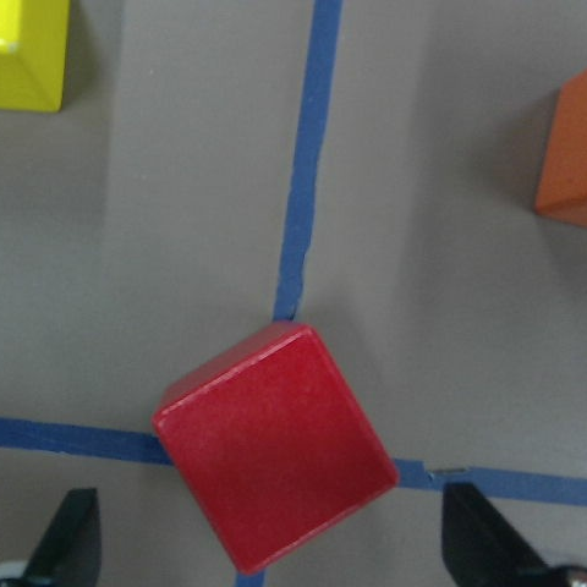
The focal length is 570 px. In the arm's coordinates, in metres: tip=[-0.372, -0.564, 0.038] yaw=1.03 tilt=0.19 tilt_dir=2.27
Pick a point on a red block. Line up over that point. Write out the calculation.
Red block: pixel (274, 446)
Going straight down, the gripper lands at: (266, 499)
Gap right in the picture ≈ 0.001 m
Gap up in the picture ≈ 0.018 m
Picture right, in the arm's axes = (cos(yaw), sin(yaw)) = (cos(1.03), sin(1.03)) = (0.515, 0.857)
Picture up, in the arm's axes = (-sin(yaw), cos(yaw)) = (-0.857, 0.515)
Move = gap right × picture right + gap up × picture up = 0.001 × (0.515, 0.857) + 0.018 × (-0.857, 0.515) = (-0.015, 0.010) m
Target = tip + move = (-0.372, -0.564) + (-0.015, 0.010) = (-0.387, -0.554) m
Length of the move = √((-0.015)² + 0.010²) = 0.018 m
Lined up before moving (within 0.02 m)? 0.018 < 0.02, so yes
